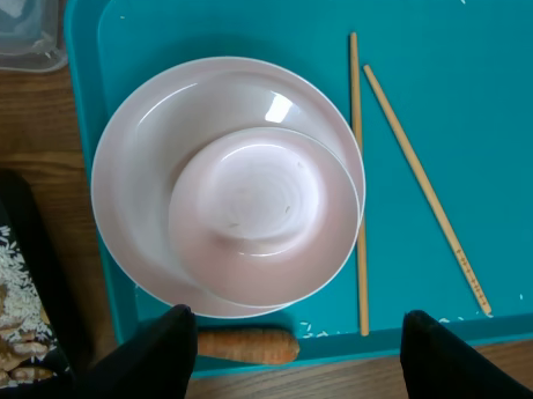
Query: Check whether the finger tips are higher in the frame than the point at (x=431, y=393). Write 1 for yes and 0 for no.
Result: 1
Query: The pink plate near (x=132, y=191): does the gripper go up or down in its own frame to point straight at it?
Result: down
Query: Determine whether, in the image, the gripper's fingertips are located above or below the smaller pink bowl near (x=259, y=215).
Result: below
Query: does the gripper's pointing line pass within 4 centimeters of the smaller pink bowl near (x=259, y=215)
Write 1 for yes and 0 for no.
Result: 0
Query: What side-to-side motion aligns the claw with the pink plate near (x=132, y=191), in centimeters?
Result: left by 11.4 centimeters
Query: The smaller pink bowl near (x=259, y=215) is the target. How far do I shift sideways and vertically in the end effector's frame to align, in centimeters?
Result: left by 3.0 centimeters, then down by 6.7 centimeters
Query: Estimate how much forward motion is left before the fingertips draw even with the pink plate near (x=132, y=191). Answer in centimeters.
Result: approximately 15.9 centimeters
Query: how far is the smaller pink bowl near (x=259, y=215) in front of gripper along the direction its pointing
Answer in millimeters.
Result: approximately 174 millimeters
